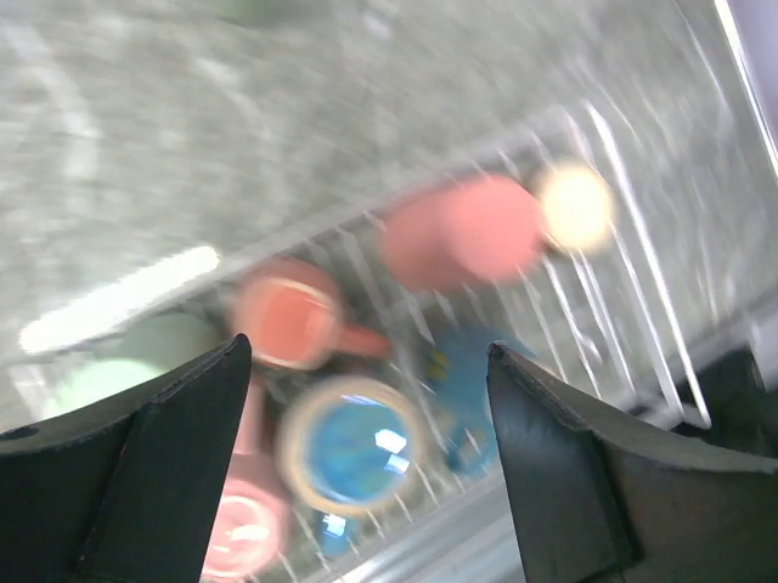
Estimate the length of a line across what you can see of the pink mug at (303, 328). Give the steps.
Physical span: about 6.0 cm
Endpoints: (265, 363), (340, 296)
Span in pixels = sqrt((340 - 265)^2 + (363 - 296)^2) = 101 px
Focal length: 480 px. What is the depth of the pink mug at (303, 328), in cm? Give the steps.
Distance = focal length * physical span / span in pixels = 480 * 6.0 / 101 = 28.5 cm
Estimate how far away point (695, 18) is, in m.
0.509
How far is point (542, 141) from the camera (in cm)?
47.2
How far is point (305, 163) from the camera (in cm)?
42.1
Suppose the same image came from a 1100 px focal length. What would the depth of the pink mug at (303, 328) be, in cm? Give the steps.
Distance = focal length * physical span / span in pixels = 1100 * 6.0 / 101 = 65.3 cm
